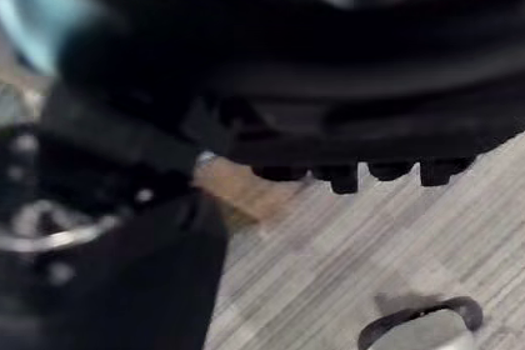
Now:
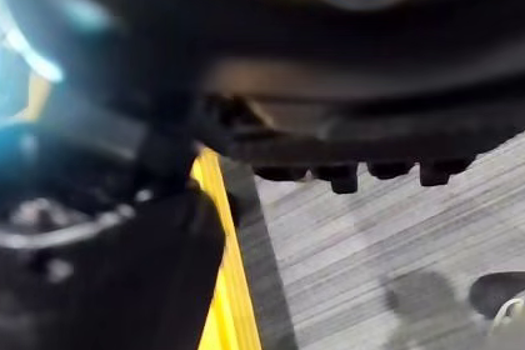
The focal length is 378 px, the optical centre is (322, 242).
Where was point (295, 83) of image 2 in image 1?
on the gripper
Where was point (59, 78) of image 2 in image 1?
on the gripper
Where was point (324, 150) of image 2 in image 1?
on the gripper
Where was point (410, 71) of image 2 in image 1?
on the gripper
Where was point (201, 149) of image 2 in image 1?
on the gripper
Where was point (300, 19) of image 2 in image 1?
on the gripper
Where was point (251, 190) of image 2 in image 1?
hidden
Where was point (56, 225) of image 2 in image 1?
on the gripper
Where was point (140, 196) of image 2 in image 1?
on the gripper
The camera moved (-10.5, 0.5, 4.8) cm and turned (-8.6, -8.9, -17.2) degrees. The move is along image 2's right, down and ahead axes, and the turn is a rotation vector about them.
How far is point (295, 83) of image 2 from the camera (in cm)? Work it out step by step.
Match in image 1: it moves with the camera, so can't triangulate
Depth by eye ≈ 4.9 cm
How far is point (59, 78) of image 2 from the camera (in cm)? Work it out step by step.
Match in image 1: it moves with the camera, so can't triangulate
Depth by eye ≈ 4.9 cm
